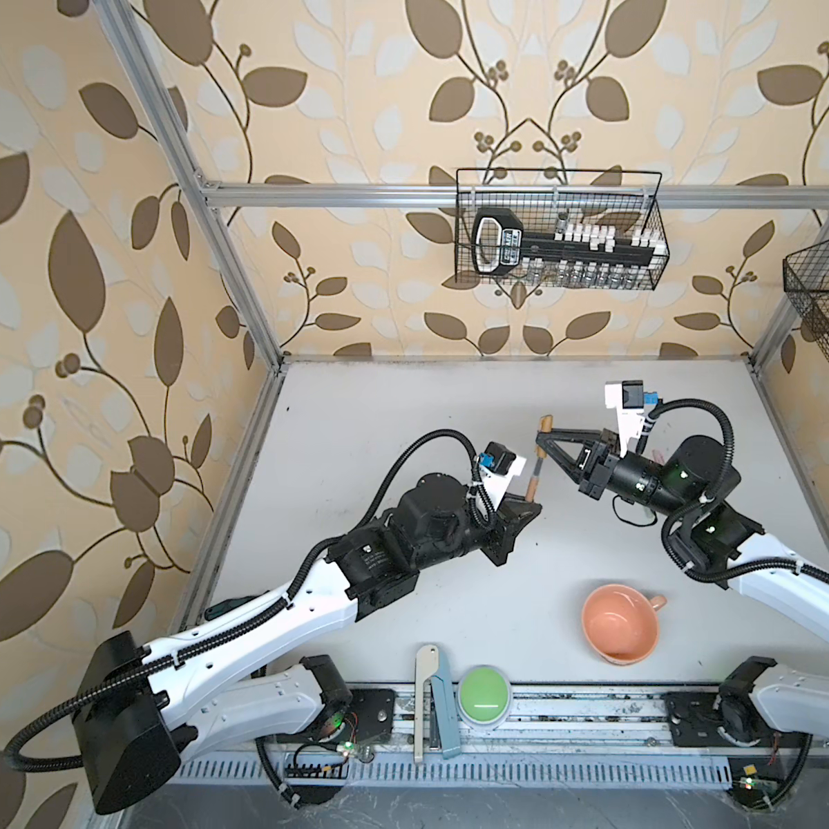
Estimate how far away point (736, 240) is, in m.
1.019
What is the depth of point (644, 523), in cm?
67.0
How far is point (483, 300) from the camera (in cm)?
113.9
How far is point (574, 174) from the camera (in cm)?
91.4
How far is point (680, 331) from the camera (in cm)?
118.8
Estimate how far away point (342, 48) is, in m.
0.772
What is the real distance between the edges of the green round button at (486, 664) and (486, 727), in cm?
8.5
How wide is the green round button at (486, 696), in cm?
8.2
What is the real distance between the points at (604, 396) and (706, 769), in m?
0.556
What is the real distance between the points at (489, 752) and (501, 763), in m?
0.021
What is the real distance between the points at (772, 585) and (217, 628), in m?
0.536
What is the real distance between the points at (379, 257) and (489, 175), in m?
0.281
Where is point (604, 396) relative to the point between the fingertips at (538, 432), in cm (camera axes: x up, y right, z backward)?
4.6, 7.5, 4.8
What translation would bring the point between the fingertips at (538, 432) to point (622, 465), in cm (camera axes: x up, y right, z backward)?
-3.9, 9.8, 4.6
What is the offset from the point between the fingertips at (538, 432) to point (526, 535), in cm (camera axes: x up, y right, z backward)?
-14.2, -1.4, -2.6
